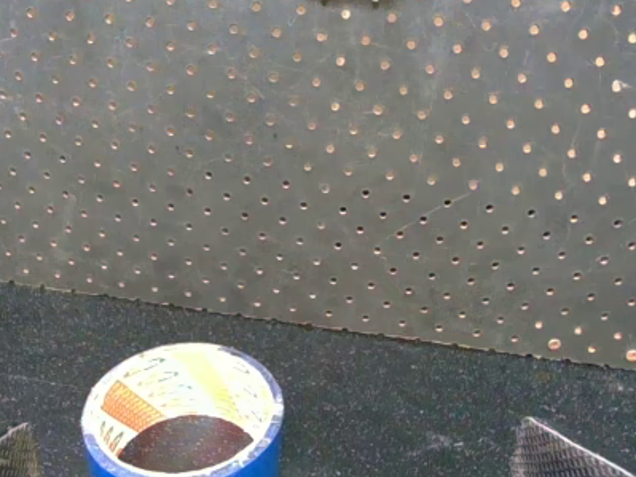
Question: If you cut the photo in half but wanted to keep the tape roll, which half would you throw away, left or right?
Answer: right

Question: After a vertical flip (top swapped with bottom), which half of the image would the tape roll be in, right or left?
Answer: left

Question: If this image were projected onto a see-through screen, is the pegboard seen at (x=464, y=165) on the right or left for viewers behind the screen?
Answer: left

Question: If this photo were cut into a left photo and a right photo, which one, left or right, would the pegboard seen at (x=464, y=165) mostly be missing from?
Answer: left

